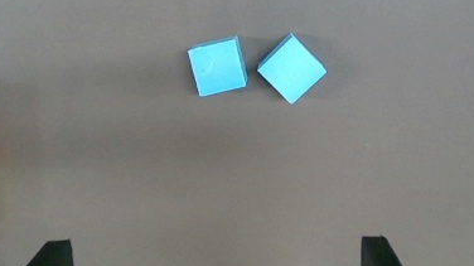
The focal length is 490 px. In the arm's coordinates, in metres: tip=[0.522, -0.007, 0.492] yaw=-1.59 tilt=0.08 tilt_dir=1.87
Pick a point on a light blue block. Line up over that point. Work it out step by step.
Light blue block: pixel (290, 67)
Spot straight below the gripper: (266, 66)
Error right in the picture ~ 0.029 m
Error up in the picture ~ -0.001 m
Picture right, in the arm's axes = (cos(yaw), sin(yaw)) = (cos(-1.59), sin(-1.59)) = (-0.019, -1.000)
Picture up, in the arm's axes = (-sin(yaw), cos(yaw)) = (1.000, -0.019)
Move = error right * picture right + error up * picture up = 0.029 * (-0.019, -1.000) + (-0.001) * (1.000, -0.019) = (-0.002, -0.029) m
Target = tip + move = (0.522, -0.007) + (-0.002, -0.029) = (0.520, -0.036) m
Distance to move = sqrt((-0.002)**2 + (-0.029)**2) = 0.029 m
Lined up already (within 0.02 m)? 0.029 >= 0.02, so no
